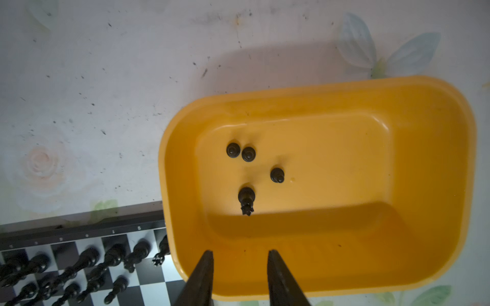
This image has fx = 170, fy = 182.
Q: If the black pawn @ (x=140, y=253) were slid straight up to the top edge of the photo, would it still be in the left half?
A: Yes
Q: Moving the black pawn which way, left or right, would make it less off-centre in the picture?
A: Right
